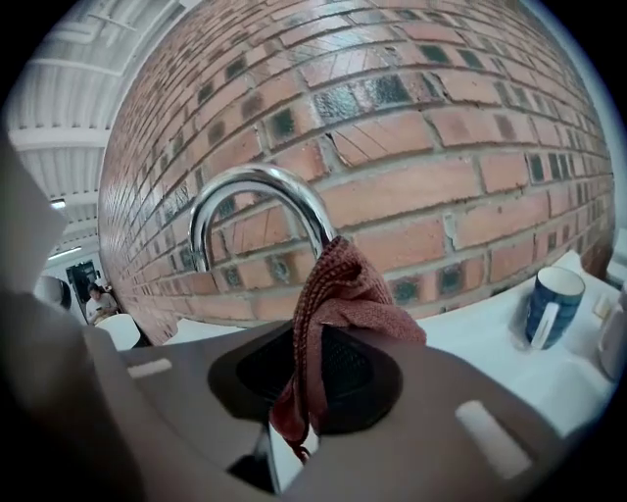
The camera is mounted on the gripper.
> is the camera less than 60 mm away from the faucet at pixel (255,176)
no
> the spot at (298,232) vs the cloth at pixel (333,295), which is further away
That's the spot at (298,232).
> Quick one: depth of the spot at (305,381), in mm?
The camera is 85 mm from the spot at (305,381).
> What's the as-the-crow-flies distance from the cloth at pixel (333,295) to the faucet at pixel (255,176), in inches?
Somewhere around 3.8 in.
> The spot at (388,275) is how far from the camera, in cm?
That's 17.1 cm.
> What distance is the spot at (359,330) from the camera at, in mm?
About 81 mm.
